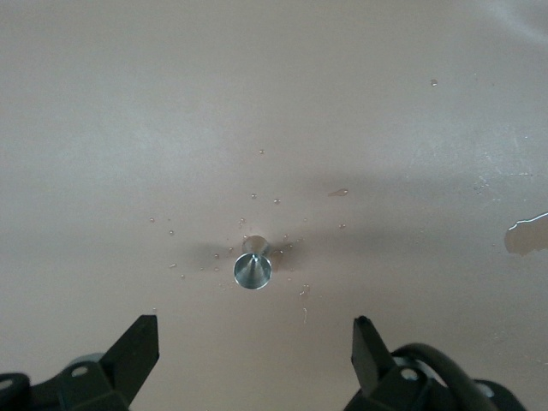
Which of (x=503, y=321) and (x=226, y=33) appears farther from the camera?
(x=503, y=321)

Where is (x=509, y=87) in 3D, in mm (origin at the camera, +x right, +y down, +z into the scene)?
(361, -189, 511)

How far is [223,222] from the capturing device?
525mm

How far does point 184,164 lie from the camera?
20.13 inches

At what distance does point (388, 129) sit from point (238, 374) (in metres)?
0.471

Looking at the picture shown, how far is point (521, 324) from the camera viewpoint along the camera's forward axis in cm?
56.6

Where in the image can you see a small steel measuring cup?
(253, 266)

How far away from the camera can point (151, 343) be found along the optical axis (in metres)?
0.146

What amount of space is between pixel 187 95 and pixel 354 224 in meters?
0.325

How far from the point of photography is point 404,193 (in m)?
0.527

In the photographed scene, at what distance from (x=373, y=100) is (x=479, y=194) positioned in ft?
0.759

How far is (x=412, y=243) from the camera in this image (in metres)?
0.539

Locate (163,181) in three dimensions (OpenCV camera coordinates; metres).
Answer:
(-0.174, -0.043, 0.513)

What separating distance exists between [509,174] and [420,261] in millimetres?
199

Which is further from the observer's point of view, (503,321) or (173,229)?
(503,321)

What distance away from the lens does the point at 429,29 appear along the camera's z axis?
496mm

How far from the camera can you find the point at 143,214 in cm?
51.9
